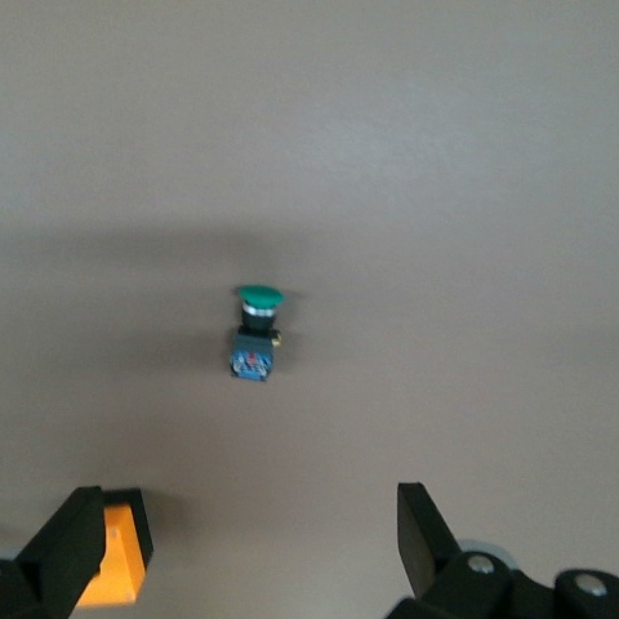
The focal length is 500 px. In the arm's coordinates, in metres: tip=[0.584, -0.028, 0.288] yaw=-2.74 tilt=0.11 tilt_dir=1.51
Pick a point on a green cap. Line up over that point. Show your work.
Green cap: pixel (262, 297)
Going straight down, the gripper lands at: (285, 308)
Error right in the image ≈ -0.019 m
Error up in the image ≈ 0.015 m
Image right, in the arm's axes = (cos(yaw), sin(yaw)) = (cos(-2.74), sin(-2.74)) = (-0.920, -0.391)
Image up, in the arm's axes = (-sin(yaw), cos(yaw)) = (0.391, -0.920)
Move = error right × image right + error up × image up = -0.019 × (-0.920, -0.391) + 0.015 × (0.391, -0.920) = (0.023, -0.006) m
Target = tip + move = (0.584, -0.028) + (0.023, -0.006) = (0.607, -0.034) m
Distance to move = √(0.023² + (-0.006)²) = 0.024 m
Lined up before moving (within 0.02 m)? 0.024 ≥ 0.02, so no
